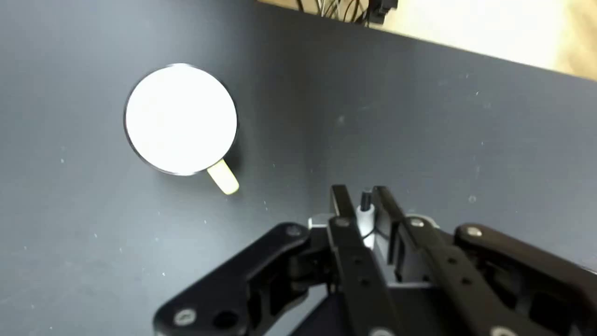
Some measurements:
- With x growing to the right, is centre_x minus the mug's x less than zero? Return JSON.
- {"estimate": "no"}
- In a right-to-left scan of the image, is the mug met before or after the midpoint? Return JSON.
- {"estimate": "after"}
